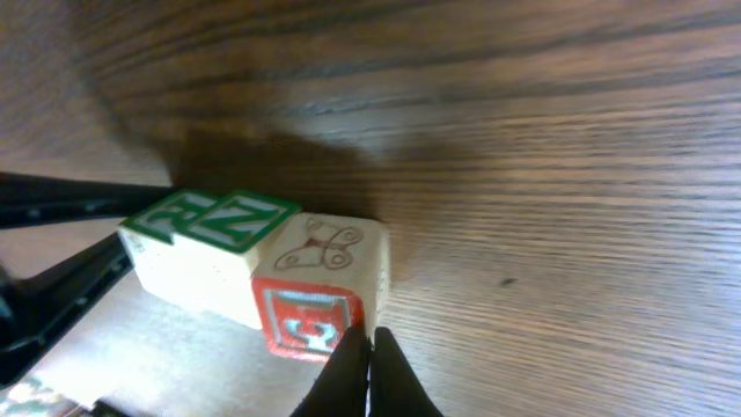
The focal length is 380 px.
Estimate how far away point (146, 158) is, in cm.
15.6
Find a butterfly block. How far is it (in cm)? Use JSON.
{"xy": [320, 277], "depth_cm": 9.4}
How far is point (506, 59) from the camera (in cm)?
7.7
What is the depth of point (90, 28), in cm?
13.2
